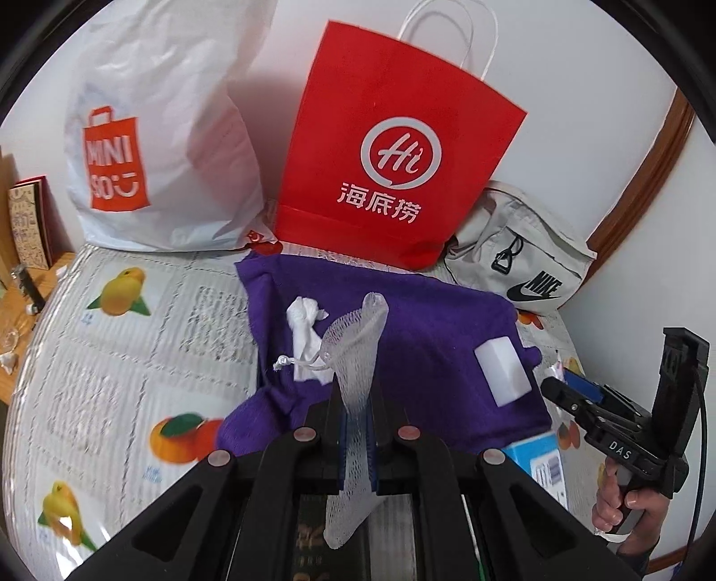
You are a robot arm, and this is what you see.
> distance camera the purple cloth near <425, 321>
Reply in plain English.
That's 0.331 m.
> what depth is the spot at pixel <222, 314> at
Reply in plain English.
I'd estimate 0.248 m.
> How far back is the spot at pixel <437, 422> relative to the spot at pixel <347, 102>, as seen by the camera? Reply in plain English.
0.048 m more distance.
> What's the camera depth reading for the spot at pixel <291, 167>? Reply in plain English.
Its depth is about 0.262 m.
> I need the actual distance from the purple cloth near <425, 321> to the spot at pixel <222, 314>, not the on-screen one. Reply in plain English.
Estimated: 0.233 m.
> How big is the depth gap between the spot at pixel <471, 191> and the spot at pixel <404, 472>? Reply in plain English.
Roughly 0.217 m.
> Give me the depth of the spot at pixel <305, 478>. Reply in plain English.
Close to 0.062 m.
